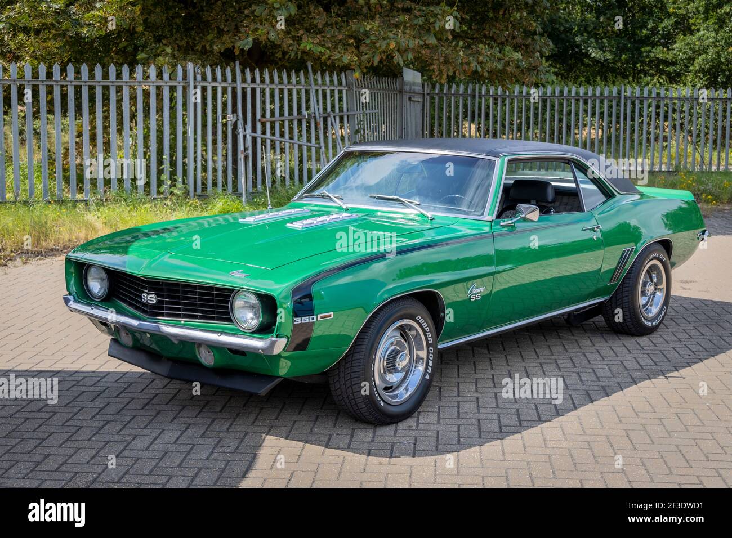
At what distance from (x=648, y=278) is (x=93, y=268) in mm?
4636

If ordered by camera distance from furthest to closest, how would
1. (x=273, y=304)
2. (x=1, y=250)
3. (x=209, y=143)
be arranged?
1. (x=209, y=143)
2. (x=1, y=250)
3. (x=273, y=304)

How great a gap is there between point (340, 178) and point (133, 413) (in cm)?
244

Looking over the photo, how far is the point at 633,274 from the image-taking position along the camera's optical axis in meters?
6.95

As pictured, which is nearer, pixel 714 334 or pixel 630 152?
pixel 714 334

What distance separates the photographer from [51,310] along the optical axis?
798cm

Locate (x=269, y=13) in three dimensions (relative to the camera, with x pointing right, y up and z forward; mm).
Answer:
(-1529, 4053, 13172)

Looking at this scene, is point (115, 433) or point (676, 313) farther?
point (676, 313)

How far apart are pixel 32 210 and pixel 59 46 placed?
5.02 metres

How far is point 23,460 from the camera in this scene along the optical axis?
4473 mm

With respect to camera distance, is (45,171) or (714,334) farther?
(45,171)

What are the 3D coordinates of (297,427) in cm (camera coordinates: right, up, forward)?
(-41, -95, 498)

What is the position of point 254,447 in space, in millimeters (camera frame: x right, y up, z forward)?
(-626, -1006, 4680)

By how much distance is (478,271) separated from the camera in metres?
5.46

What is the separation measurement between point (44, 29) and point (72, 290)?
11277 mm

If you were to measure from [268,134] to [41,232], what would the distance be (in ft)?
13.7

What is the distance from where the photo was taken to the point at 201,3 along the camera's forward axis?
1444 centimetres

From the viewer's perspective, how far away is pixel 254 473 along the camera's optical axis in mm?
4324

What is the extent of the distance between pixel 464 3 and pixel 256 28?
4828 mm

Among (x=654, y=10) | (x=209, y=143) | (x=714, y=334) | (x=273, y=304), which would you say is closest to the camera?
(x=273, y=304)

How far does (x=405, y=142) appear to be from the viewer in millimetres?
6641

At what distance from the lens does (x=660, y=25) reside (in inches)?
1197
